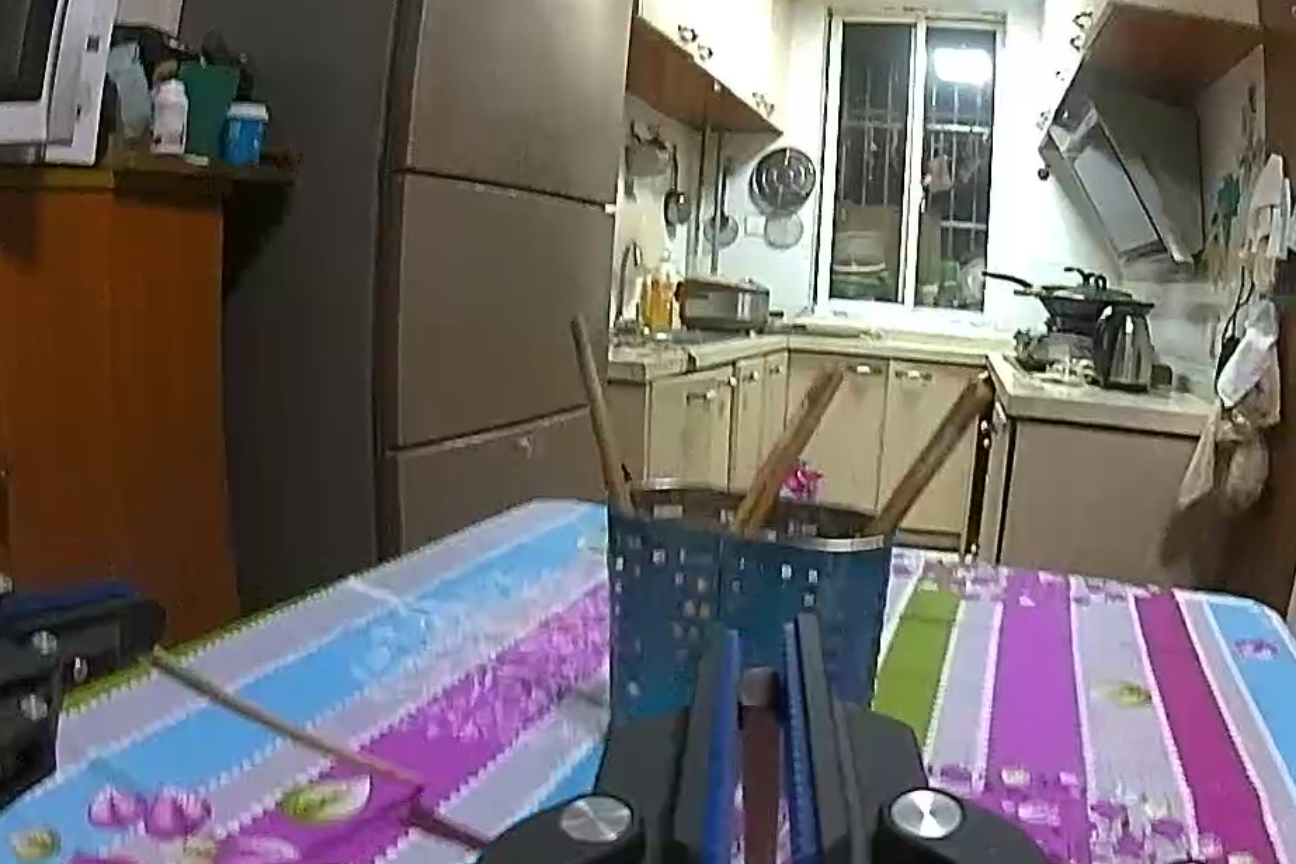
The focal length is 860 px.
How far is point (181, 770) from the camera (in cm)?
36.2
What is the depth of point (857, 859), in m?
0.076
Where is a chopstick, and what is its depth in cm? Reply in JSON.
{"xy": [424, 816], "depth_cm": 37.2}
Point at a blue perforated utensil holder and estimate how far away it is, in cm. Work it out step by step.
Location: (683, 576)
Edges: (611, 603), (884, 600)
Size in the image = √((884 − 611)² + (603 − 600)²) = 273 px
Real size ≈ 14.1 cm
Distance from the camera = focal length × real size ÷ size in the image = 860 × 14.1 ÷ 273 = 44.4 cm
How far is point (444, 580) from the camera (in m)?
0.681
